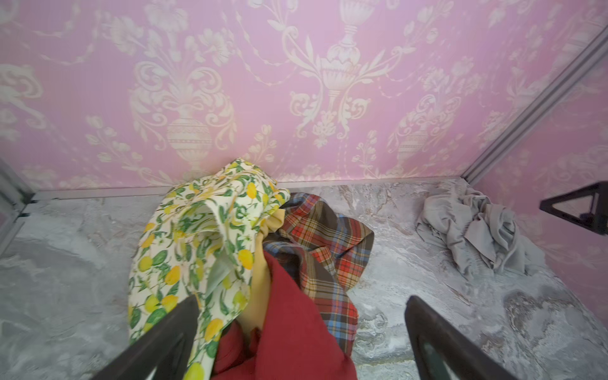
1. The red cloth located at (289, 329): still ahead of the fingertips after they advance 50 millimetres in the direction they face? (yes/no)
yes
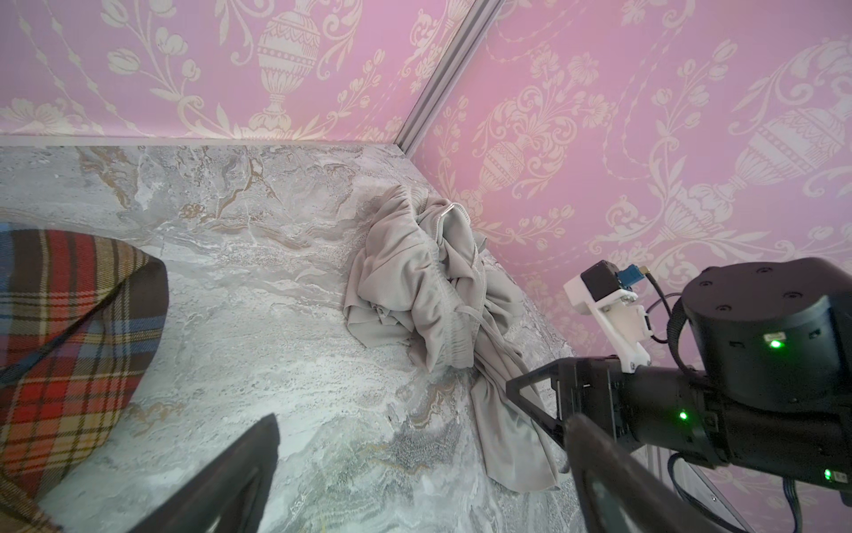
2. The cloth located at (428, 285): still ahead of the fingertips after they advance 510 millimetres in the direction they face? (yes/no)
no
